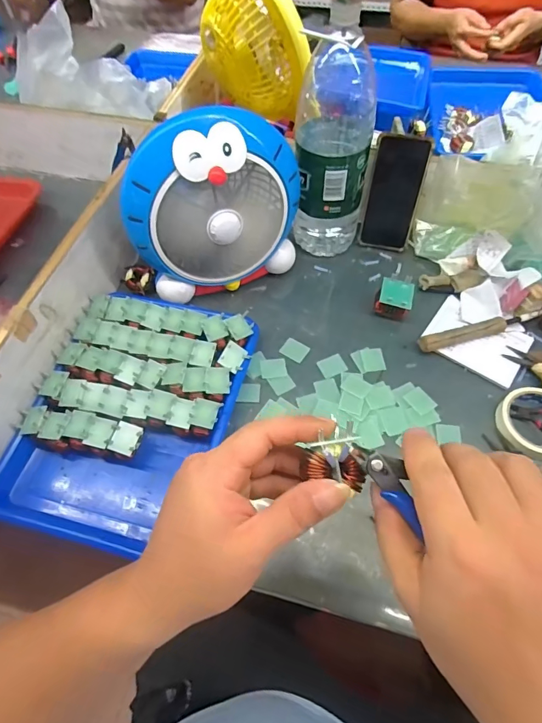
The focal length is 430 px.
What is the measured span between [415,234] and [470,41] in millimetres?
718

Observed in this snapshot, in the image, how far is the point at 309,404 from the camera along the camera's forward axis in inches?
22.15

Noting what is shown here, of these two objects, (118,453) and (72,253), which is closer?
(118,453)

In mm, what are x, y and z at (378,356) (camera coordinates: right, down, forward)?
(151, -7, 599)

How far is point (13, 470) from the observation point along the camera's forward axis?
0.511 meters

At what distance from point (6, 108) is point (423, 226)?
0.785 m

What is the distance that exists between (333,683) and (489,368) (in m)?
0.438

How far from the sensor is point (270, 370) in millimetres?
591

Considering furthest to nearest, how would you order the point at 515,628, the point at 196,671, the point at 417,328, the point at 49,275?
the point at 417,328
the point at 49,275
the point at 196,671
the point at 515,628

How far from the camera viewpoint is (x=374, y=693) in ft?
1.614

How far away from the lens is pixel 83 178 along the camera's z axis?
0.845 m

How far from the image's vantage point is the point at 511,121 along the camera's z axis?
2.261ft

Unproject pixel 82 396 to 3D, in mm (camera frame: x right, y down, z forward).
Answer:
(-234, 43, 528)

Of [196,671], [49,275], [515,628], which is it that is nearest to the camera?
[515,628]

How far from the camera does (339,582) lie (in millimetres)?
445

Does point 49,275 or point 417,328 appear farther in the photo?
point 417,328

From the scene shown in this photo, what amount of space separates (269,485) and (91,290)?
457 mm

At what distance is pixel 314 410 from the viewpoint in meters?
0.555

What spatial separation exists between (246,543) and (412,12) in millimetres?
1473

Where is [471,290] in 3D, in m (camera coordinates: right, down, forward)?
(0.298, -0.106, 0.632)

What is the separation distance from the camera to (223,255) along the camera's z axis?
61.2 centimetres

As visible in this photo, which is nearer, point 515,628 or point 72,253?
point 515,628

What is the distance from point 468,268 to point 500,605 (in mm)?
559
